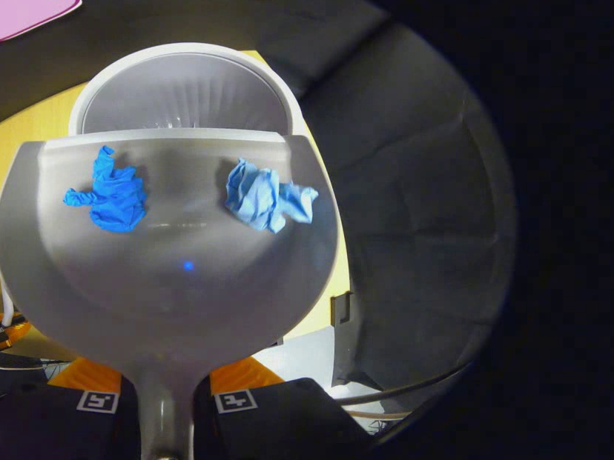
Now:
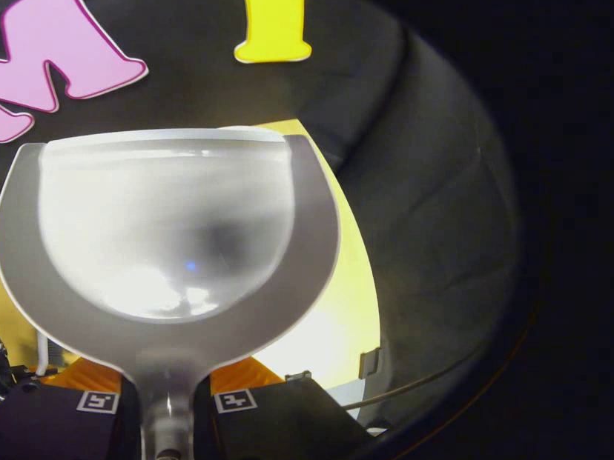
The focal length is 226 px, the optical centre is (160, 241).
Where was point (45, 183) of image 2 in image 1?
moved
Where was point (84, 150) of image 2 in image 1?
moved
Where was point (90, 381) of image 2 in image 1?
on the gripper
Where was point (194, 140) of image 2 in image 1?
moved
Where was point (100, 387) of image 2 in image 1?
on the gripper
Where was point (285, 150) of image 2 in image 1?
moved
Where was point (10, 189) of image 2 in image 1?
moved
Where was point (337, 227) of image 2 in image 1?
moved
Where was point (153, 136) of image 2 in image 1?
moved
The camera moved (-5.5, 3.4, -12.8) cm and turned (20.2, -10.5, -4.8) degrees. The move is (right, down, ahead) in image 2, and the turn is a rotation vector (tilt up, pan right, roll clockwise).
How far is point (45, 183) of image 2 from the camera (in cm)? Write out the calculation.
Same point in image 1: it moved, so can't triangulate
Depth ≈ 15.8 cm
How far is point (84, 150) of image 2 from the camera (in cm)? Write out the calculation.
Same point in image 1: it moved, so can't triangulate
Depth ≈ 15.2 cm
